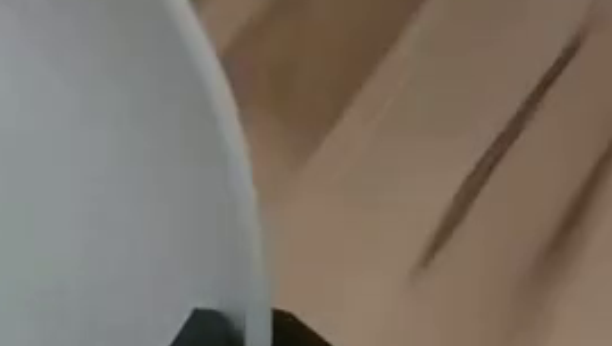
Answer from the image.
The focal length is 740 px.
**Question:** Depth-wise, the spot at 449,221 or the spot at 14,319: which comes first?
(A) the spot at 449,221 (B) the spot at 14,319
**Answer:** B

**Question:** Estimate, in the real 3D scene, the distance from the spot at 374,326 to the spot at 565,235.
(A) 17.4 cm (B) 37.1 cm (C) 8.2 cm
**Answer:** C

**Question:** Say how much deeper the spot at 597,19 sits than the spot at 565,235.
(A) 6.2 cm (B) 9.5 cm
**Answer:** A

